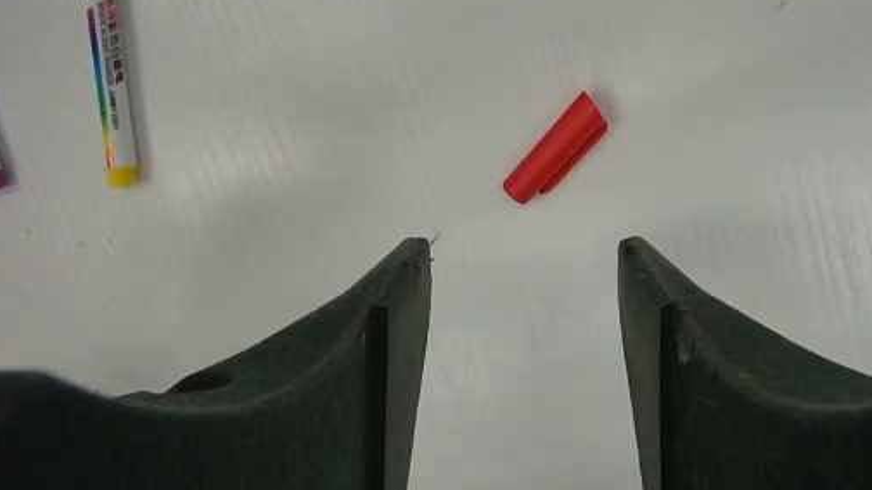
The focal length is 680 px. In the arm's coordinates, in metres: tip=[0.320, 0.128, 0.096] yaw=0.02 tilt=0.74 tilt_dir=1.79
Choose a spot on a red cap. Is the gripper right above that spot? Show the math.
Red cap: pixel (580, 127)
Spot straight below the gripper: (568, 187)
Error right in the image ≈ 0.004 m
Error up in the image ≈ 0.021 m
Image right, in the arm's axes = (cos(yaw), sin(yaw)) = (cos(0.02), sin(0.02)) = (1.000, 0.020)
Image up, in the arm's axes = (-sin(yaw), cos(yaw)) = (-0.020, 1.000)
Move = error right * image right + error up * image up = 0.004 * (1.000, 0.020) + 0.021 * (-0.020, 1.000) = (0.004, 0.021) m
Target = tip + move = (0.320, 0.128) + (0.004, 0.021) = (0.324, 0.149) m
Length of the move = sqrt(0.004^2 + 0.021^2) = 0.021 m
Lined up (within 0.02 m)? 0.021 >= 0.02, so no
